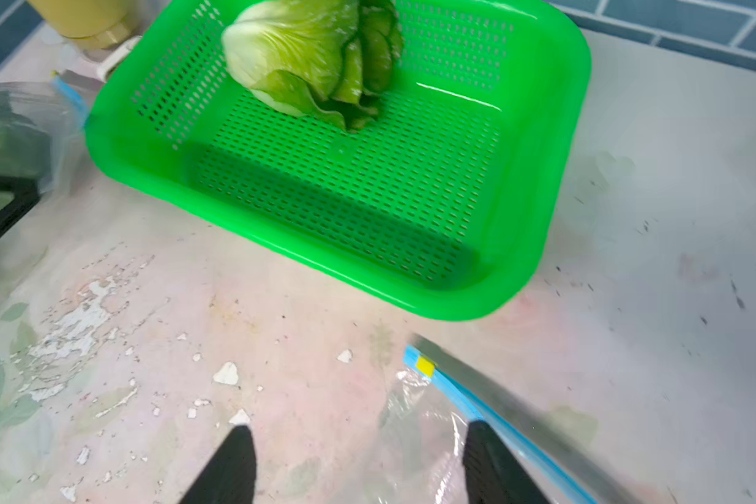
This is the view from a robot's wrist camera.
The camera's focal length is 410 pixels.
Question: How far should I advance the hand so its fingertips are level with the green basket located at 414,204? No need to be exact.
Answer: 0.28 m in the pointing direction.

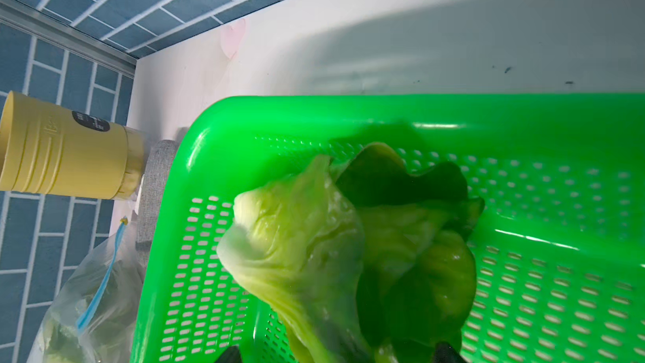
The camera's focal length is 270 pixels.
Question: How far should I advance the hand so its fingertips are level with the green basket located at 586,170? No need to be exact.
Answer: 0.03 m in the pointing direction.

